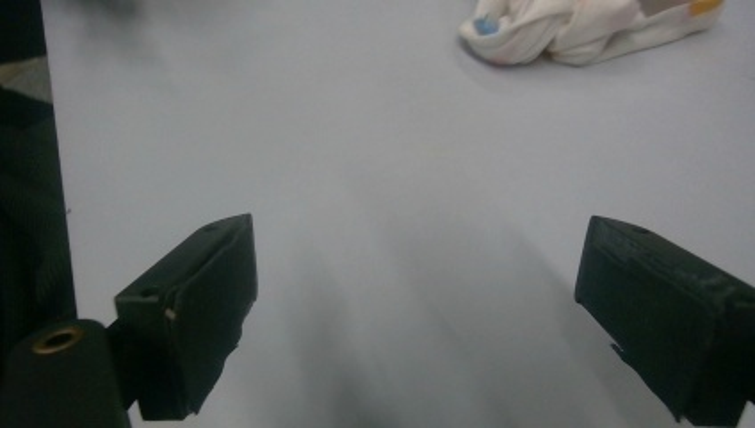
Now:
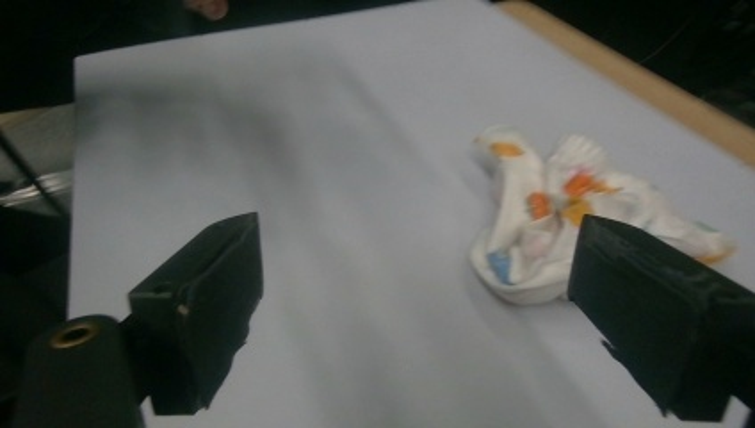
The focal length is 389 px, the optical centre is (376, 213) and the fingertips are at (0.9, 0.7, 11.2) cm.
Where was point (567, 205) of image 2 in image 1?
out of view
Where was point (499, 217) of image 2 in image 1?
out of view
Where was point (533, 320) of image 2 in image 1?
[526, 80]
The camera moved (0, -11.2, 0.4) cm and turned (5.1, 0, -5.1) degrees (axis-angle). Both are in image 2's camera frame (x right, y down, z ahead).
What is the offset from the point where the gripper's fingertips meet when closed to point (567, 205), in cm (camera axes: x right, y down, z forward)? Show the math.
Match in image 1: out of view, so can't triangulate
Depth: about 22.1 cm
Right of the camera = (x - centre x) * depth / focal length = (567 - 376) * 22.1 / 389 = 10.9 cm
Down from the camera = (y - centre y) * depth / focal length = (205 - 213) * 22.1 / 389 = -0.5 cm
Offset = (right, down, depth) - fingertips = (10.9, -0.5, 22.1) - (0.9, 0.7, 11.2) = (10.0, -1.2, 10.9) cm
If I closed now, would that point be between the fingertips? no
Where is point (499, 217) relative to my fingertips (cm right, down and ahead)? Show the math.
Match in image 1: out of view, so can't triangulate
Depth: about 23.8 cm
Right of the camera = (x - centre x) * depth / focal length = (499 - 376) * 23.8 / 389 = 7.5 cm
Down from the camera = (y - centre y) * depth / focal length = (217 - 213) * 23.8 / 389 = 0.2 cm
Offset = (right, down, depth) - fingertips = (7.5, 0.2, 23.8) - (0.9, 0.7, 11.2) = (6.6, -0.5, 12.6) cm
If I closed now, would that point be between the fingertips? no
